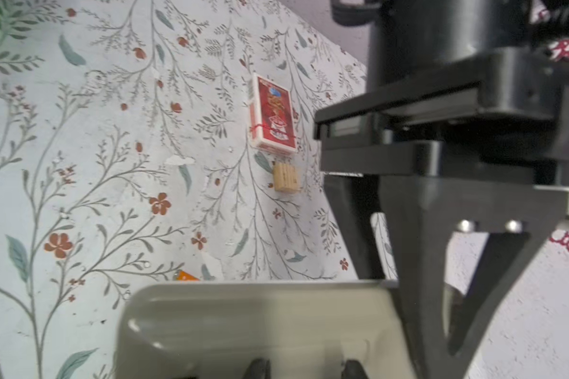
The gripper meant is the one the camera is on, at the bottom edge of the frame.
- Euclidean distance to the small tan wooden block from fingertips (cm): 30.4
